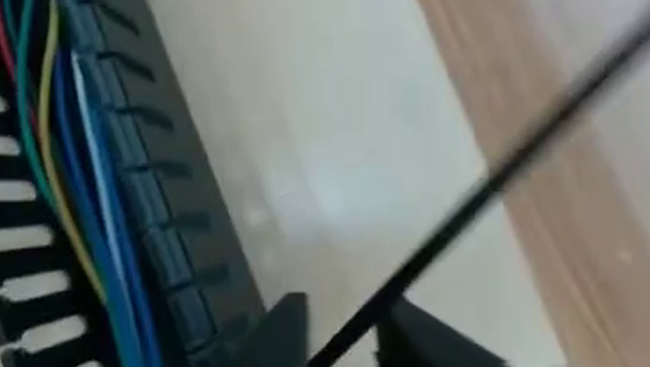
<question>Range to the surface at [477, 227]? [cm] Tell me briefly.</question>
<answer>From where the picture was taken, the surface at [477, 227] is about 15.2 centimeters away.</answer>
<question>At what distance from the camera does the surface at [383, 293] appear? [cm] Tell me briefly.</question>
<answer>The surface at [383, 293] has a depth from the camera of 15.7 centimeters.</answer>
<question>distance from camera to the surface at [636, 217]? [cm] Tell me briefly.</question>
<answer>The surface at [636, 217] has a depth from the camera of 14.4 centimeters.</answer>
